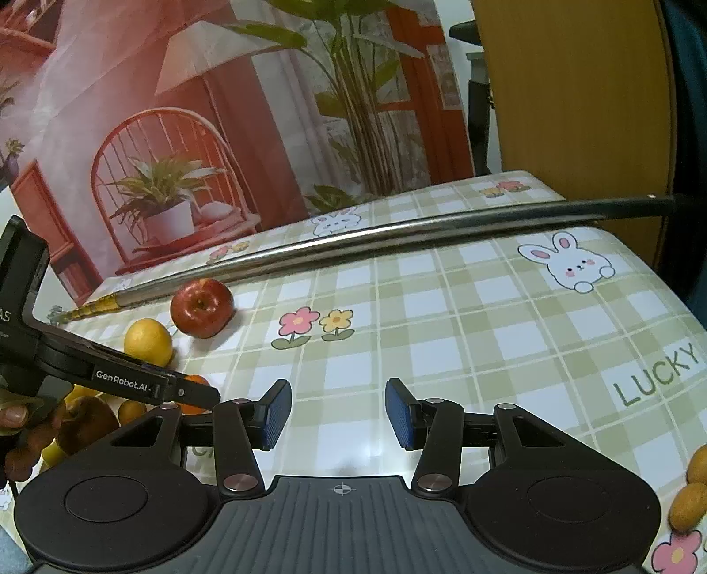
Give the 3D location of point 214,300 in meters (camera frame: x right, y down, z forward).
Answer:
(-0.129, -0.008, 0.316)

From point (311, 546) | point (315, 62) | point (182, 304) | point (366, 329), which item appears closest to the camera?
point (311, 546)

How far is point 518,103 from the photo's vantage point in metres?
0.39

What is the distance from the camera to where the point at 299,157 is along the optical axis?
25.36 inches

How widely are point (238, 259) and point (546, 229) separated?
0.37 metres

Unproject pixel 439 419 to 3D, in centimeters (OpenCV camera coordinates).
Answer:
(2.8, 3.2, 8.9)

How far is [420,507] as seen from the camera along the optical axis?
49mm

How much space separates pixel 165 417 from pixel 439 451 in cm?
7.2

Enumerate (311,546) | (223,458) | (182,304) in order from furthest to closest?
(182,304), (223,458), (311,546)

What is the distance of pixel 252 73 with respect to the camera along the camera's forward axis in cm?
51.8

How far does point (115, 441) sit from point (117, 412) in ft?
0.79

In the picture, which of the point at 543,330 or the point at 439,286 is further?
the point at 439,286

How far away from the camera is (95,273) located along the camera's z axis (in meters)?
0.78

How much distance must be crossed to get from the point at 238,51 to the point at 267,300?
20.97 inches

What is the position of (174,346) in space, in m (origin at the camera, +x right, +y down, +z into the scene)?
(-0.190, 0.042, 0.340)

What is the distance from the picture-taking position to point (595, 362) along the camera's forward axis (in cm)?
17.8

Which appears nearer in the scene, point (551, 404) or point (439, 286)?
point (551, 404)

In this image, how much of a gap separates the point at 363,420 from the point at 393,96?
61.9 centimetres

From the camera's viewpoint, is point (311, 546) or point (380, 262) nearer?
point (311, 546)

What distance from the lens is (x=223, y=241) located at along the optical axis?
2.464 ft

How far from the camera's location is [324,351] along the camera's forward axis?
0.27 meters

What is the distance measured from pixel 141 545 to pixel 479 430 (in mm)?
89

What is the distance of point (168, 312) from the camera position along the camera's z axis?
1.332 feet
